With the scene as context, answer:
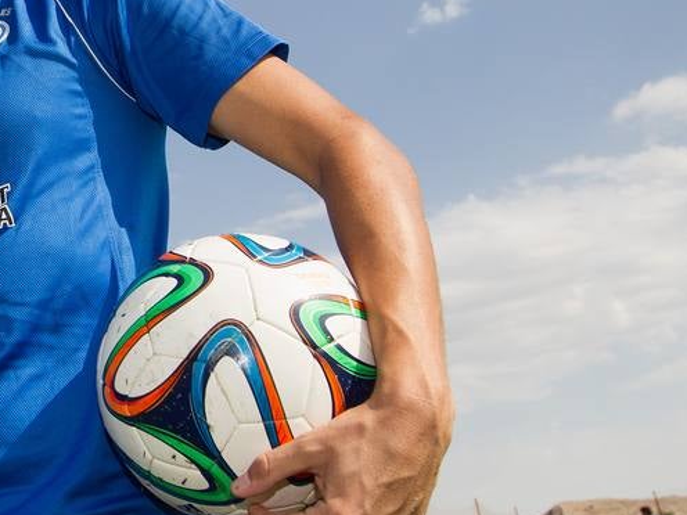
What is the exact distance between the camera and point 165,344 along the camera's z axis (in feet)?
5.17

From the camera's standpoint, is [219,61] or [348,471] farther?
[219,61]

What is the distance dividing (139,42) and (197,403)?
25.7 inches

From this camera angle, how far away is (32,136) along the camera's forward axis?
1713 mm

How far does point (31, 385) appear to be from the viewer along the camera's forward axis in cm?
160

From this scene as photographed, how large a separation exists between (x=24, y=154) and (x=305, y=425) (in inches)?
26.6

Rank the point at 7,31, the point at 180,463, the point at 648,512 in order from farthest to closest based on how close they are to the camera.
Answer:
the point at 648,512
the point at 7,31
the point at 180,463

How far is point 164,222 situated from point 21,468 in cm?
59

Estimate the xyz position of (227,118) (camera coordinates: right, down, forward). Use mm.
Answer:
(-193, -228, 1675)

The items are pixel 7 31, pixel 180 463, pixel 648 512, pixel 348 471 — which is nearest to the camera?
pixel 348 471

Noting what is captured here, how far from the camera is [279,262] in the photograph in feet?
5.63

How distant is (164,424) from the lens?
1.53 metres

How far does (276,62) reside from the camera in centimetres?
168

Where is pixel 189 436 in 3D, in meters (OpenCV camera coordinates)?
(-0.23, 0.27, 1.52)

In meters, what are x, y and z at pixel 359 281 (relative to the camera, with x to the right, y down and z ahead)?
(0.02, 0.03, 1.40)

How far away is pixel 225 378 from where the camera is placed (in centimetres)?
157

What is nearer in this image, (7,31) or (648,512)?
(7,31)

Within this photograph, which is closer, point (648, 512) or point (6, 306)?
point (6, 306)

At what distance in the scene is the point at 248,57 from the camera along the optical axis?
1673 millimetres

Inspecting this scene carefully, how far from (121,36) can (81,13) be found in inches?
5.2

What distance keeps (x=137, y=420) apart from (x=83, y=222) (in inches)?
14.9

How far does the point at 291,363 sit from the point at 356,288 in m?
0.16

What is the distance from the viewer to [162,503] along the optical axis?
158 cm
